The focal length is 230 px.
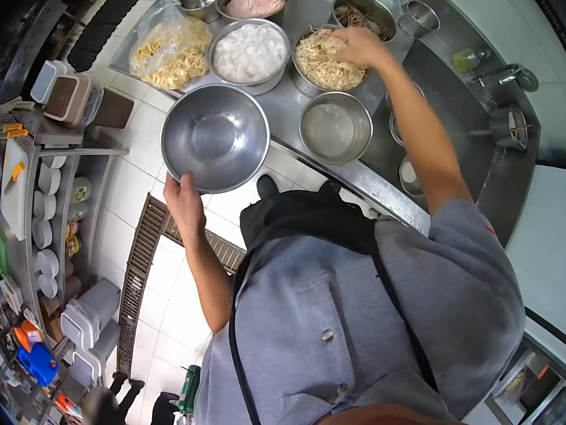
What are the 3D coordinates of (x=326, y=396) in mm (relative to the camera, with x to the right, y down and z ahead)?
(32, 146, 133)

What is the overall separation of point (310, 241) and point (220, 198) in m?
1.121

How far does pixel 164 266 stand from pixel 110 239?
51.1 centimetres

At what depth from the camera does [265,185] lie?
1.301 m

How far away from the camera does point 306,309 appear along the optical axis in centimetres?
20.1

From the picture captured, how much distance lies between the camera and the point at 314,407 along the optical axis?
0.386ft

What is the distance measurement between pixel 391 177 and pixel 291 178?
699mm

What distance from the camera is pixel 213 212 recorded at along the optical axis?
4.448 ft

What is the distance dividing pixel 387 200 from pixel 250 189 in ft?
2.915

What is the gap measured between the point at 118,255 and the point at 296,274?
175.0 centimetres

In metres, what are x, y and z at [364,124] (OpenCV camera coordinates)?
(0.178, -0.196, 0.450)

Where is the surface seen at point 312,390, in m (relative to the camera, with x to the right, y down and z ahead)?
(0.022, 0.146, 0.142)

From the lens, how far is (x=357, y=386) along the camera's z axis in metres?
0.128

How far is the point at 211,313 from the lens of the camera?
1.269ft

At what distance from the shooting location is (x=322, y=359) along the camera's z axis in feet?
0.516

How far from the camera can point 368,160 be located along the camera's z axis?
76.8 centimetres

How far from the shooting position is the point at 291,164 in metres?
1.392

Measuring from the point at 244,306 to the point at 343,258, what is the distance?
131 millimetres
